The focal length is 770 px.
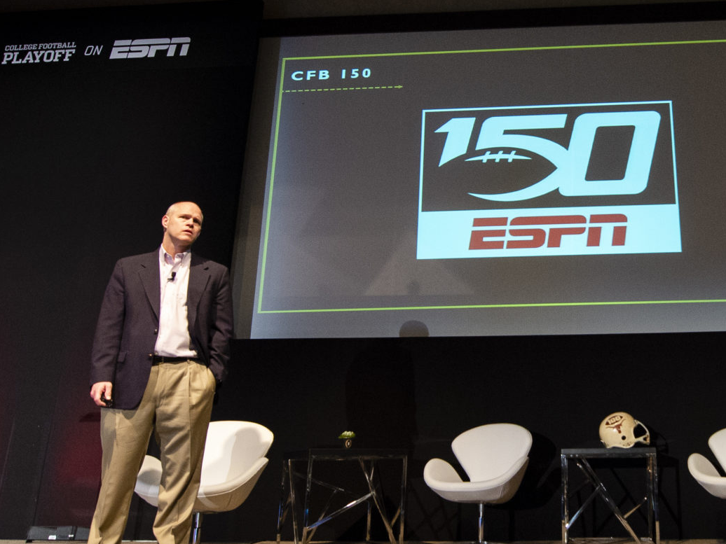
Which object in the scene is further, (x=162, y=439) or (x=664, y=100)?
(x=664, y=100)

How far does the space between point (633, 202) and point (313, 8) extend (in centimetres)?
266

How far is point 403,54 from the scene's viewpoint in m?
5.19

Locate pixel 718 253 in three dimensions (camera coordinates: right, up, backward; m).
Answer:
(2.10, 0.11, -4.24)

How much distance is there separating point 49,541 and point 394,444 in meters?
2.02

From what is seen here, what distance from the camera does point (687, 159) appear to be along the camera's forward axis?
4.39 m

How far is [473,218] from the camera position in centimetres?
473

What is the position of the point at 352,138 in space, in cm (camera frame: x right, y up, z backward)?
(-3, 86, -511)

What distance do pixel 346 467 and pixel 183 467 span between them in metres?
1.63

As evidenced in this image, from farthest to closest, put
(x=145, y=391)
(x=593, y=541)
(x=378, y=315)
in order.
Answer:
(x=378, y=315), (x=593, y=541), (x=145, y=391)

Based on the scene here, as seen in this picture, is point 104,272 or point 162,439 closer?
point 162,439

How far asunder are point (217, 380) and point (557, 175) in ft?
7.83

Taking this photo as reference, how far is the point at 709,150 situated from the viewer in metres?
4.37

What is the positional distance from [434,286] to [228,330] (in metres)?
1.62

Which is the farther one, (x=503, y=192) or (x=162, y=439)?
(x=503, y=192)

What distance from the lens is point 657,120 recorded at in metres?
4.50

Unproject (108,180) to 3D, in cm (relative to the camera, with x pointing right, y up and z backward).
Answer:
(-157, 60, -563)

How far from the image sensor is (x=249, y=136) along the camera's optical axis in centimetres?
538

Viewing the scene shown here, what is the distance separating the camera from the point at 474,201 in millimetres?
4747

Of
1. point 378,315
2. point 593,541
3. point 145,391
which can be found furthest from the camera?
point 378,315

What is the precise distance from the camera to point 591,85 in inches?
186

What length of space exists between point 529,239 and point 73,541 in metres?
3.14

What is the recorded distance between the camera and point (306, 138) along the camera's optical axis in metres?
5.22
